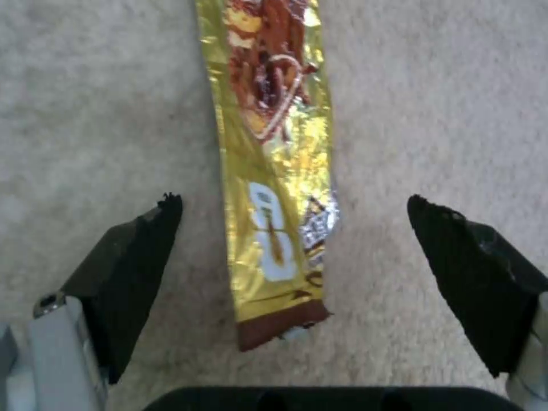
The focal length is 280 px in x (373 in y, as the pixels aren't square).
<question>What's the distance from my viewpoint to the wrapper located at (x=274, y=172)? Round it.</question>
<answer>13 cm</answer>
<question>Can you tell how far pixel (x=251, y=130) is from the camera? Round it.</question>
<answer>13 cm</answer>
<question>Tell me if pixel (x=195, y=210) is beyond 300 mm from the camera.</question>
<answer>No</answer>
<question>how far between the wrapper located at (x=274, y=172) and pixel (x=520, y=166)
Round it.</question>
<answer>21 cm</answer>
